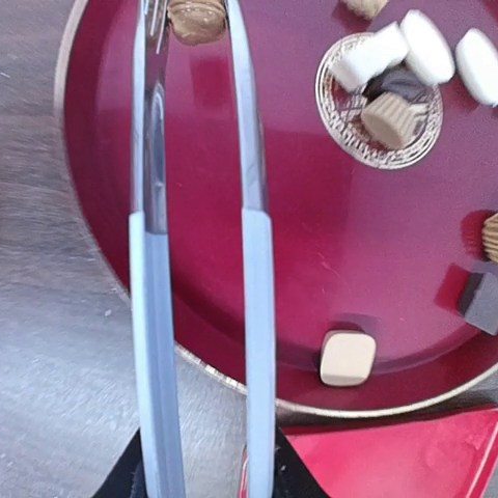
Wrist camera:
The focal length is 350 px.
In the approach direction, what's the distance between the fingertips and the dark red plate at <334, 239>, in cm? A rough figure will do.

roughly 8 centimetres

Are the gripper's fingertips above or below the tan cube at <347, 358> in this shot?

below

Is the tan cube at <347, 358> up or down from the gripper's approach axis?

down

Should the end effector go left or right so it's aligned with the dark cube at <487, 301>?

right

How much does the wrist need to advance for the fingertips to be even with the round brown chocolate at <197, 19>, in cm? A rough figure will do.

roughly 4 centimetres

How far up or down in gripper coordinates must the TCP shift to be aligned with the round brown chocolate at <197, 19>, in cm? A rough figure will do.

up 11 centimetres

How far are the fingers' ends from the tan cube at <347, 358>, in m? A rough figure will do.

roughly 0.09 metres

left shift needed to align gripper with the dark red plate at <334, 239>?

no

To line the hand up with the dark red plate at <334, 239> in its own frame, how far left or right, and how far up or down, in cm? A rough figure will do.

right 6 centimetres, up 3 centimetres

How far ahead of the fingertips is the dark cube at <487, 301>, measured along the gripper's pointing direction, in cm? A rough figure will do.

roughly 5 centimetres

